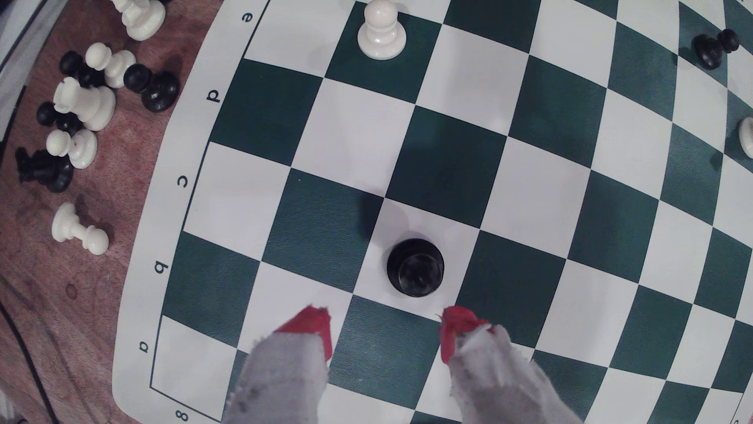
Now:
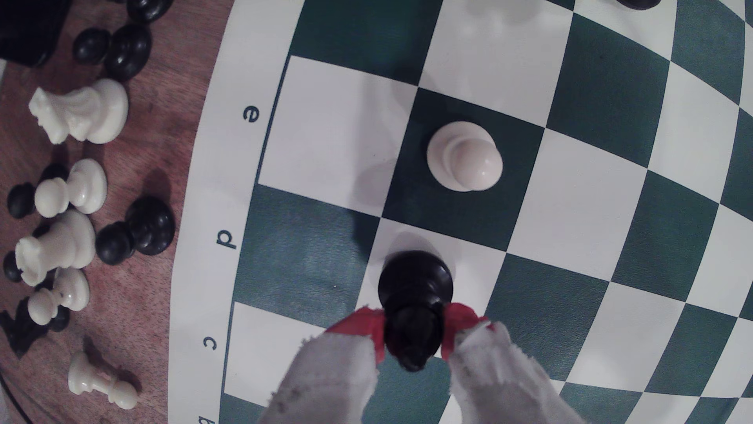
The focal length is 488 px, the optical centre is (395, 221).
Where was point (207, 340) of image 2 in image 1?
[181, 180]
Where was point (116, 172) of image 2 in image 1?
[145, 59]
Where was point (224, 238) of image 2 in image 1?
[212, 96]
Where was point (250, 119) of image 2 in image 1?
[246, 20]
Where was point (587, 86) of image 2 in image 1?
[475, 1]
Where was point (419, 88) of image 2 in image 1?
[357, 1]
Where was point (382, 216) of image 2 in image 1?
[325, 78]
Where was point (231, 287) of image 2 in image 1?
[209, 133]
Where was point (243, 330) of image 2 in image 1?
[211, 168]
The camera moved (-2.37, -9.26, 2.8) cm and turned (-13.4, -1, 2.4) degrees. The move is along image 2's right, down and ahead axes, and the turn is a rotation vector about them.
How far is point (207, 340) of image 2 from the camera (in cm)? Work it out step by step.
Same point in image 1: (181, 180)
Lens distortion: too large to triangulate
Depth by eye ≈ 14.3 cm
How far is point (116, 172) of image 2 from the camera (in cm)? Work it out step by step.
Same point in image 1: (145, 59)
Lens distortion: too large to triangulate
Depth by eye ≈ 13.2 cm
